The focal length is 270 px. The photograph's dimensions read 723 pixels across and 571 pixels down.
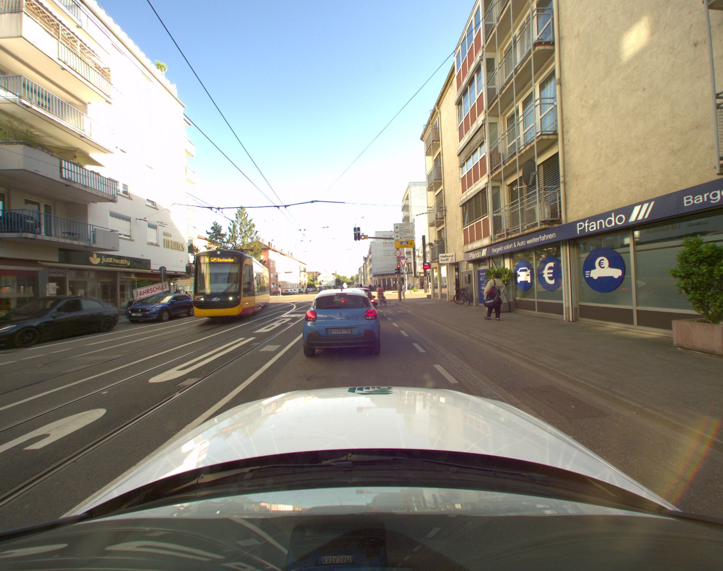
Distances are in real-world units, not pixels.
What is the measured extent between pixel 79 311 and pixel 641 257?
18424mm

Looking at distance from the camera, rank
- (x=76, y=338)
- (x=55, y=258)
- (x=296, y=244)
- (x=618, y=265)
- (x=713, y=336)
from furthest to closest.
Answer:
(x=296, y=244) > (x=55, y=258) > (x=76, y=338) > (x=618, y=265) > (x=713, y=336)

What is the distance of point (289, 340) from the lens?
25.6 feet

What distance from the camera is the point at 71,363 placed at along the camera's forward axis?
6046mm

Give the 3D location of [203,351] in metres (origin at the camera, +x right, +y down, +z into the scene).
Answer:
(-4.11, 1.67, 6.80)

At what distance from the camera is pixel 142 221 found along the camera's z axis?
62.8 feet

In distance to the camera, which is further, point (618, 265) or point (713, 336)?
point (618, 265)

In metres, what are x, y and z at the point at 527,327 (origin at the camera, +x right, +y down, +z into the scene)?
(4.58, 1.21, 7.71)

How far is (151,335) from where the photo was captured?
9.69 m

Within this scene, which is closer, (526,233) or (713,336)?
(713,336)

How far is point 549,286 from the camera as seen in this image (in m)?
9.30

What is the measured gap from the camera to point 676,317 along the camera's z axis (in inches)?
221

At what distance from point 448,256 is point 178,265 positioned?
2206 cm

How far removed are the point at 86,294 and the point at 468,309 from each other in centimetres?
2441

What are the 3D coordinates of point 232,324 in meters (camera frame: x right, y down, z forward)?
(-5.84, 1.76, 11.76)

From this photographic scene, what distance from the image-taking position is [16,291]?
41.2ft

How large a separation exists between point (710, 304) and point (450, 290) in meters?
14.3

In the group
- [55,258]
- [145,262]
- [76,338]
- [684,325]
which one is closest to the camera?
[684,325]

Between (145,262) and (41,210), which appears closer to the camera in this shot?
(41,210)

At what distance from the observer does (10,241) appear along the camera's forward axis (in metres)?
11.8

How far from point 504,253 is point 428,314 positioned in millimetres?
4227

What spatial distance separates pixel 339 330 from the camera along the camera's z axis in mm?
5618

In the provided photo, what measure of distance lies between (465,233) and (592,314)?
7638mm
